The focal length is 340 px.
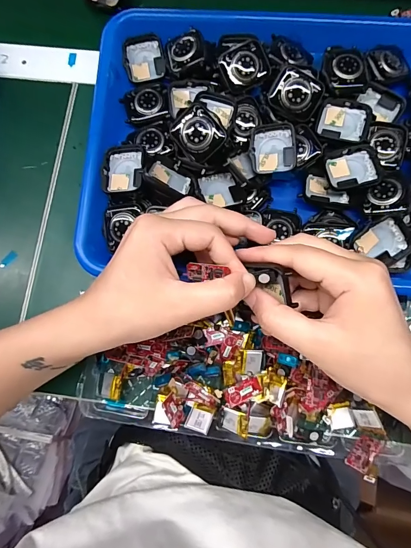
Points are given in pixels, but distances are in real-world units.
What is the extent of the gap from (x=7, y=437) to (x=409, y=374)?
0.876 metres

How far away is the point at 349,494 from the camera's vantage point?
468 millimetres

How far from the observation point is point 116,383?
0.275 metres

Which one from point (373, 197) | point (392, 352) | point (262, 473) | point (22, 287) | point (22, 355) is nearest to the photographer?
point (392, 352)

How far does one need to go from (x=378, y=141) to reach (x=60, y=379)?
1.057 ft

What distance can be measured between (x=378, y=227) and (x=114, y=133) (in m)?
0.234

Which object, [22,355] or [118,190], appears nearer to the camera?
[22,355]

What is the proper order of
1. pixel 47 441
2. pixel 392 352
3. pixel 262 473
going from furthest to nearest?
pixel 47 441 > pixel 262 473 > pixel 392 352

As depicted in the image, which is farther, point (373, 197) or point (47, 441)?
point (47, 441)

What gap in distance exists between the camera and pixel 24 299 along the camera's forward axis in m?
0.300

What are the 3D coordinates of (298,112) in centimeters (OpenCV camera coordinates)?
(7.7, -13.5, 27.9)

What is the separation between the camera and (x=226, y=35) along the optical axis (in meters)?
0.297

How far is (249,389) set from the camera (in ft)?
0.840

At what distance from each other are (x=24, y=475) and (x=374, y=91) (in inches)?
37.05

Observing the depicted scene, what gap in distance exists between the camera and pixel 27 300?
30.0 cm

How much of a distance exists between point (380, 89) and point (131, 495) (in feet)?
1.432

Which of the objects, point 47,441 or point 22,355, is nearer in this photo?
point 22,355

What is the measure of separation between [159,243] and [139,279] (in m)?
0.024

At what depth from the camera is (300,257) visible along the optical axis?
204mm

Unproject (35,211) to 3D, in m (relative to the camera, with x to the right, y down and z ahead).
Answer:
(-0.157, -0.058, 0.310)

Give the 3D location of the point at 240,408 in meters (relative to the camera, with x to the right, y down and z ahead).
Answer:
(0.027, 0.105, 0.271)

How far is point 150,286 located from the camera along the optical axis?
0.642 ft

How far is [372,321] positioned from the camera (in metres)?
0.189
